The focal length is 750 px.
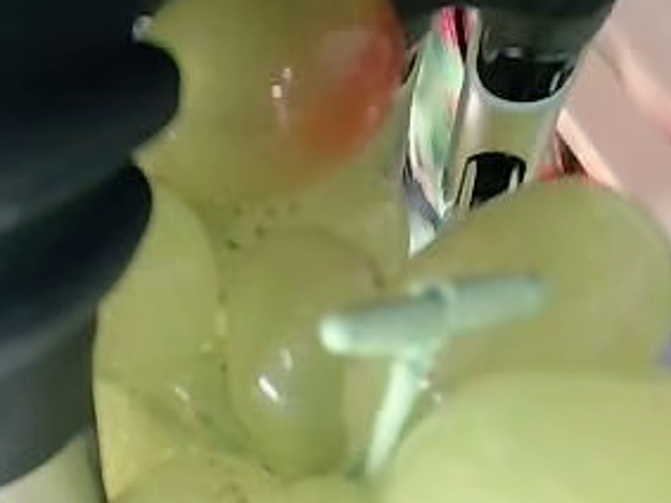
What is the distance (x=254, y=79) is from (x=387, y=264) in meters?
0.037

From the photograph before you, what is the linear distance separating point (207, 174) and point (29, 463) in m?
0.048

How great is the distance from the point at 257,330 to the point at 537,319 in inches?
1.41

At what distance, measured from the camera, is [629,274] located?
0.308 feet

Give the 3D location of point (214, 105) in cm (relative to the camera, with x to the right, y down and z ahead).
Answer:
(-1.5, -1.8, 9.9)

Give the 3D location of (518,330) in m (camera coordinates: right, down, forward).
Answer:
(0.020, 0.009, 0.086)

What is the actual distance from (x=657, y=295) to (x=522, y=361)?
0.020 meters

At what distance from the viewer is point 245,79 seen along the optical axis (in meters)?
0.097

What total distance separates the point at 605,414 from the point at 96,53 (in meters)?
0.050

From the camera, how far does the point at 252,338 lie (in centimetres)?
10.1

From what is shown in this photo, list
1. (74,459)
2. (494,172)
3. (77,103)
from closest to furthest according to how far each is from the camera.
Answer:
(77,103), (74,459), (494,172)

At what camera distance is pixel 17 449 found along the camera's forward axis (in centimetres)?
6.8

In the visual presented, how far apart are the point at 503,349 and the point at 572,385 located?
0.049 ft

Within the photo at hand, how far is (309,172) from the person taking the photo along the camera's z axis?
10.7cm

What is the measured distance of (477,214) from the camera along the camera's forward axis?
0.334ft

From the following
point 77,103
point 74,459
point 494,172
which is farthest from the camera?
point 494,172

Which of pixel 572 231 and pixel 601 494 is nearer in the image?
pixel 601 494

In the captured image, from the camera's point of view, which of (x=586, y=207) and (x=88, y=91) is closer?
(x=88, y=91)

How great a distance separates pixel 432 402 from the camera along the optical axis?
3.14 inches

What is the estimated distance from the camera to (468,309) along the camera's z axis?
7.5 centimetres

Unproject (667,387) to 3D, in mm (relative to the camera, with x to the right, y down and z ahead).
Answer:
(30, 13, 71)

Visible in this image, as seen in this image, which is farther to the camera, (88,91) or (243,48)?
(243,48)

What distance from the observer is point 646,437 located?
0.206 feet
